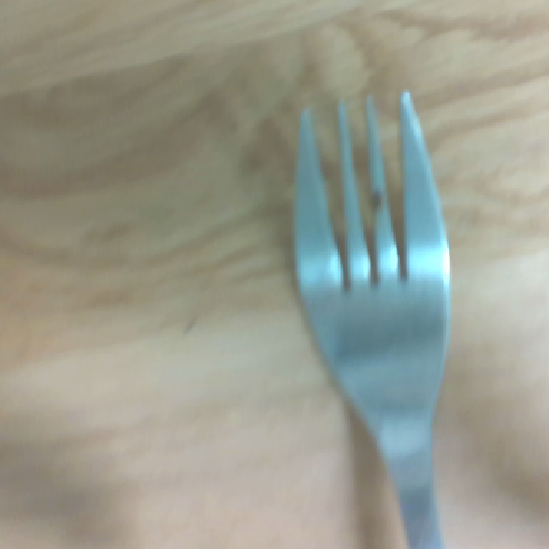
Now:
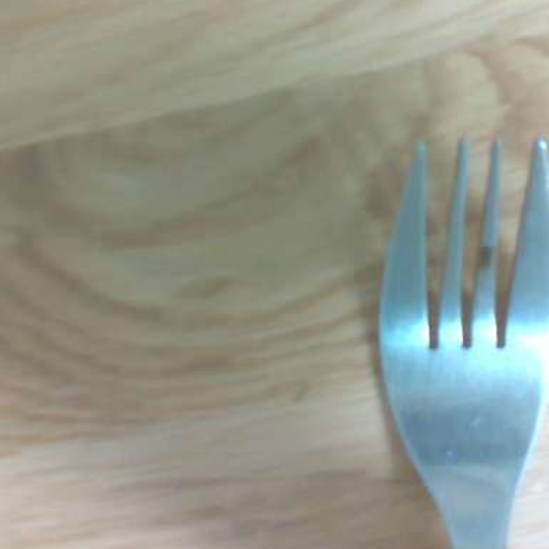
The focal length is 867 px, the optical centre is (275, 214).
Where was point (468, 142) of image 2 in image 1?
[342, 101]
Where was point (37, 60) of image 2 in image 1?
out of view
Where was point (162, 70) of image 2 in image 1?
[72, 41]
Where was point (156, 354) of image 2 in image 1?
[64, 292]
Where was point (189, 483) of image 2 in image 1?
[92, 410]
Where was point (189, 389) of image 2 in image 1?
[94, 324]
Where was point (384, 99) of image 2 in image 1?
[267, 65]
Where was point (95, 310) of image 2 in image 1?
[9, 253]
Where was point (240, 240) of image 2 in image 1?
[140, 189]
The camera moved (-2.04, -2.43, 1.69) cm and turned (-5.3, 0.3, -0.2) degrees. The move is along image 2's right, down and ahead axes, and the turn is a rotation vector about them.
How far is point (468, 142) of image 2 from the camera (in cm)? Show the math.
Match in image 1: (342, 101)
Lens distortion: small
With the camera's turn undone = (342, 101) rotated by (5.3, -0.3, 0.2) degrees = (339, 18)
Disparity in x = 339 - 468 = -129 px
Pixels from centre = 339 - 275 = 64 px
Depth = (focal length * move right - pixels from centre * move ahead) / disparity = (867 * (-2.04) - 64 * 1.69) / (-129) = (-1768.68 - 108.16) / (-129) = -1876.84 / (-129) = 14.5 cm
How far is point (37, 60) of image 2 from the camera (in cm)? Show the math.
Match in image 1: out of view, so can't triangulate
Depth by eye: about 14.5 cm
